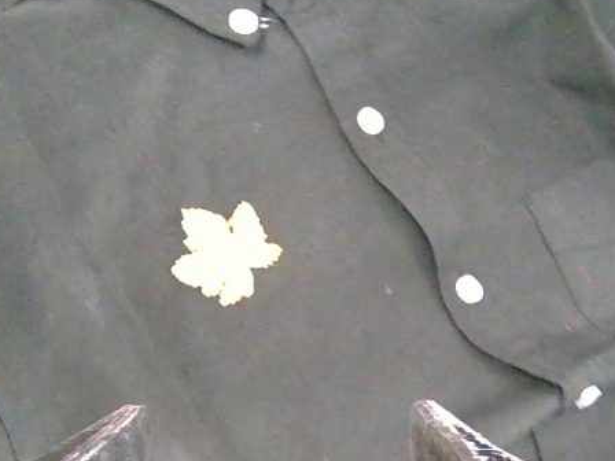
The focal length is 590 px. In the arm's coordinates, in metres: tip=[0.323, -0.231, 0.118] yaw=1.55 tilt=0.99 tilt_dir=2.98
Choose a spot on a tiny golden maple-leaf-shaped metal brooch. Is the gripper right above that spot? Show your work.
Tiny golden maple-leaf-shaped metal brooch: at (231, 249)
Spot straight below the gripper: (243, 409)
Error right in the image ~ -0.006 m
Error up in the image ~ 0.066 m
Image right, in the arm's axes = (cos(yaw), sin(yaw)) = (cos(1.55), sin(1.55)) = (0.021, 1.000)
Image up, in the arm's axes = (-sin(yaw), cos(yaw)) = (-1.000, 0.021)
Move = error right * image right + error up * image up = -0.006 * (0.021, 1.000) + 0.066 * (-1.000, 0.021) = (-0.066, -0.005) m
Target = tip + move = (0.323, -0.231) + (-0.066, -0.005) = (0.257, -0.236) m
Length of the move = sqrt((-0.066)**2 + (-0.005)**2) = 0.066 m
Lined up (within 0.02 m)? 0.066 >= 0.02, so no
